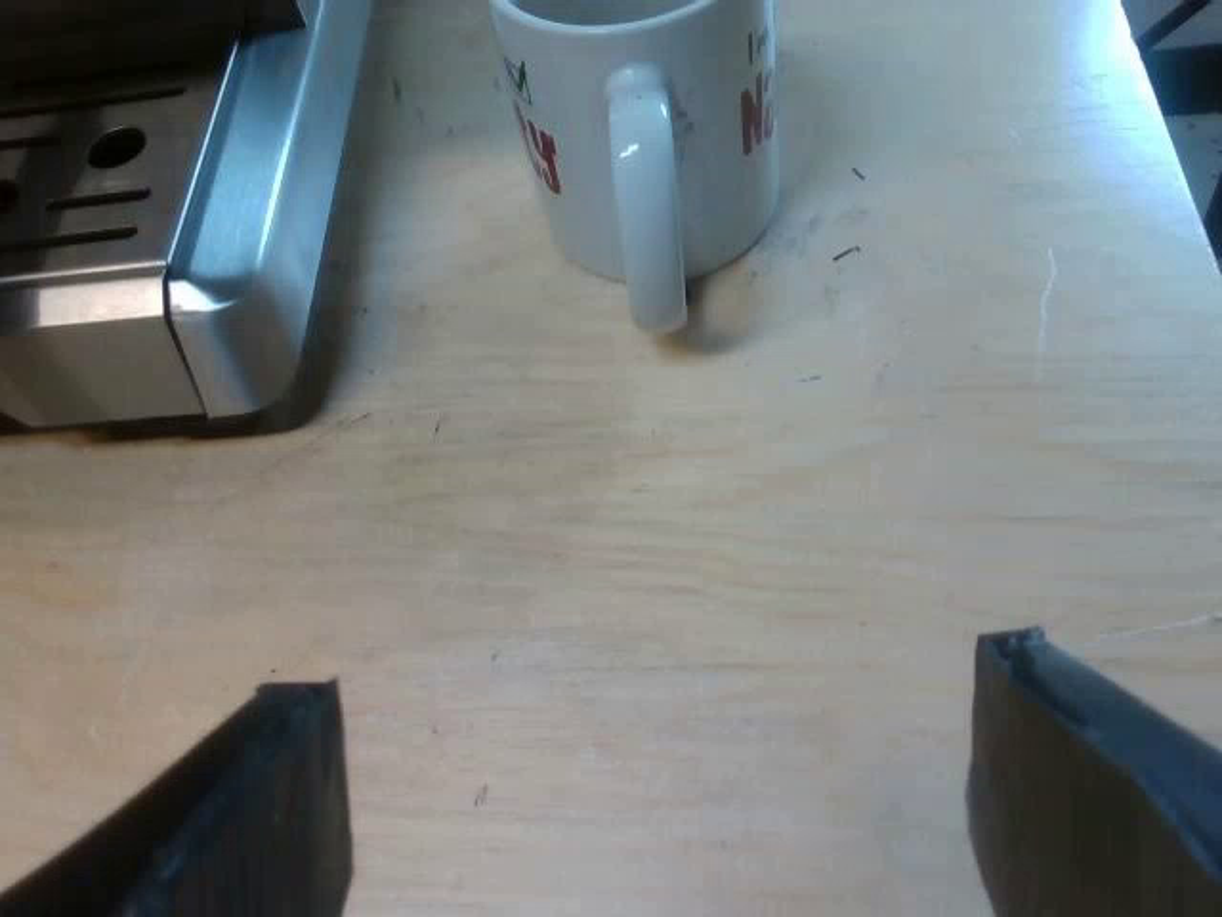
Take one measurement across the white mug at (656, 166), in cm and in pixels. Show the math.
Actual size ~ 7.6 cm
Edge pixels: (531, 166), (778, 166)
Size in pixels = 778 - 531 = 247 px
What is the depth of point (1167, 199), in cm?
36.8
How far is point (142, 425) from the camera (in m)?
0.372
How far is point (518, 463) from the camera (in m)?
0.343
